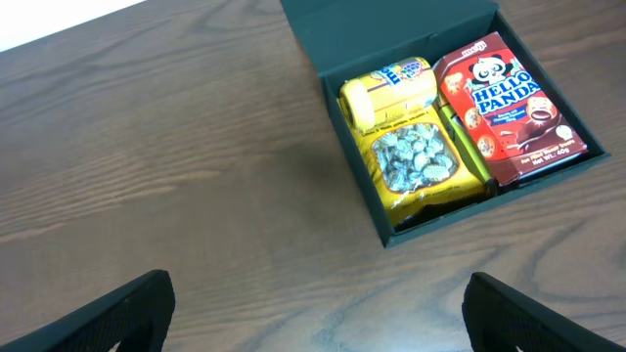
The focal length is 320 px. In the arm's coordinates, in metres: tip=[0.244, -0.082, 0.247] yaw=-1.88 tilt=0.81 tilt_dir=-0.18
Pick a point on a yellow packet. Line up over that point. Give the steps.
Yellow packet: at (423, 177)
Spot straight below the gripper: (347, 291)
Error right in the image ≈ 0.083 m
Error up in the image ≈ 0.112 m
Image right, in the arm's axes = (cos(yaw), sin(yaw)) = (cos(-1.88), sin(-1.88)) = (-0.304, -0.953)
Image up, in the arm's axes = (-sin(yaw), cos(yaw)) = (0.953, -0.304)
Move = error right × image right + error up × image up = 0.083 × (-0.304, -0.953) + 0.112 × (0.953, -0.304) = (0.082, -0.113) m
Target = tip + move = (0.244, -0.082) + (0.082, -0.113) = (0.326, -0.195) m
Distance to move = √(0.082² + (-0.113)²) = 0.140 m
Lined up already (within 0.02 m)? 0.140 ≥ 0.02, so no
